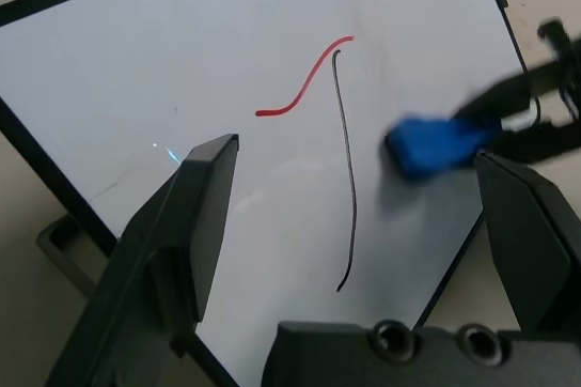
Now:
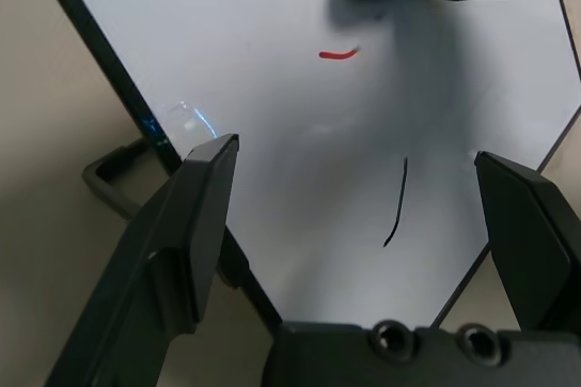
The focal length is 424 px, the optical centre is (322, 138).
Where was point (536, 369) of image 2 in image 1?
on the gripper
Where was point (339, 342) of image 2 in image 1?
on the gripper
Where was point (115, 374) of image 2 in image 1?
on the gripper
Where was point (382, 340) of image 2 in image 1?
on the gripper
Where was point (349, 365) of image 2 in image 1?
on the gripper
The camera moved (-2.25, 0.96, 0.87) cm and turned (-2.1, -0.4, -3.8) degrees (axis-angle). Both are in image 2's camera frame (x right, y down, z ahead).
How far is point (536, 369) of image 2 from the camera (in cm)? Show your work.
Same point in image 1: it moves with the camera, so can't triangulate
Depth ~ 5.6 cm
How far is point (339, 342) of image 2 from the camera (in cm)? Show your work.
Same point in image 1: it moves with the camera, so can't triangulate
Depth ~ 5.8 cm
